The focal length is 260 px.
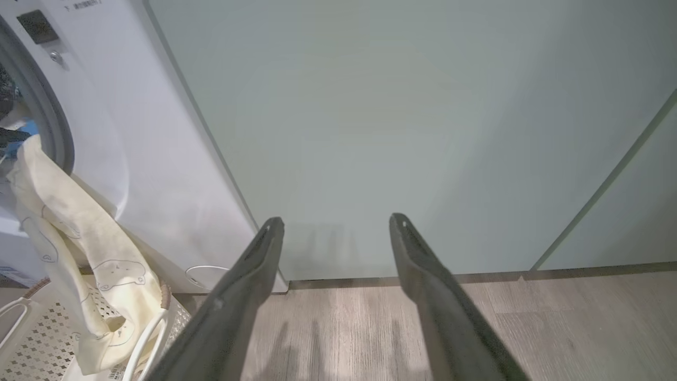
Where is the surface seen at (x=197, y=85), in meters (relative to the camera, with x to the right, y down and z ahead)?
(-0.109, -0.081, 0.198)

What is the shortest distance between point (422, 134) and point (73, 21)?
27.5 centimetres

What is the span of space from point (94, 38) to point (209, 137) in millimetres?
103

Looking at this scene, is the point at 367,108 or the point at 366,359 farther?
the point at 366,359

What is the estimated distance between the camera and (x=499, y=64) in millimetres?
189

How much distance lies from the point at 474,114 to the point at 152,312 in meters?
0.497

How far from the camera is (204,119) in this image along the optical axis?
0.221 m

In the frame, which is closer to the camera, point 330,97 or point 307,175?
point 330,97

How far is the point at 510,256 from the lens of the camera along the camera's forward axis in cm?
39.7

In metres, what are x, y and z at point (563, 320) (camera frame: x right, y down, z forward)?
(0.394, 0.229, 0.431)

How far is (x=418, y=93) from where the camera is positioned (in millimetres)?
206

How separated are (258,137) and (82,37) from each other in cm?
14.0

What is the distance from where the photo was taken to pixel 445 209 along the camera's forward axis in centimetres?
31.0

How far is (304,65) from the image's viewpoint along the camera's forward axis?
0.189m

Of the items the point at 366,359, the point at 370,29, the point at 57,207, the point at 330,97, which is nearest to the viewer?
the point at 370,29

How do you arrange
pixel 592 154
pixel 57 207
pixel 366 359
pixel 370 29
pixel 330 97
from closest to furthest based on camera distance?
pixel 370 29, pixel 330 97, pixel 592 154, pixel 57 207, pixel 366 359

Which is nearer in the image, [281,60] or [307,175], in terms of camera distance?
[281,60]

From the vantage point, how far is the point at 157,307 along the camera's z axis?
0.379 meters

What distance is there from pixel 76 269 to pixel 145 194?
18.6 cm

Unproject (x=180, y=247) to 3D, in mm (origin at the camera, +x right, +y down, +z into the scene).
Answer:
(-224, 82, 364)

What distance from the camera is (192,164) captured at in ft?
0.835

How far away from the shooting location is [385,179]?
0.273 m

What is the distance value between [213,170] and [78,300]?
30.3cm
